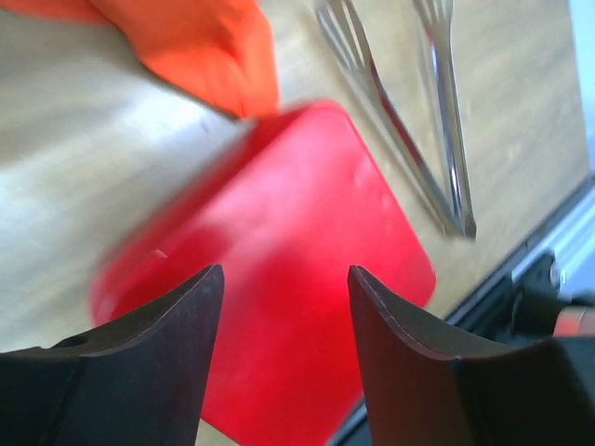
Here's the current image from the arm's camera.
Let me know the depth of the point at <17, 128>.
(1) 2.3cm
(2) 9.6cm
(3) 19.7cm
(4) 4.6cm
3
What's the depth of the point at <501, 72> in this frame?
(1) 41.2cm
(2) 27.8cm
1
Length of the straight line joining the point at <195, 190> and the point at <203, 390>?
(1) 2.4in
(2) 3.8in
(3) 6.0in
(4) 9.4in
3
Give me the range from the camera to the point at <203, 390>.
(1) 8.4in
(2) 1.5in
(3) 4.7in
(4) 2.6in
3
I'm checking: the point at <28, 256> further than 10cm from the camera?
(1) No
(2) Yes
2
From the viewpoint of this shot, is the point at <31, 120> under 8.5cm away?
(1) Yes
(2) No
2
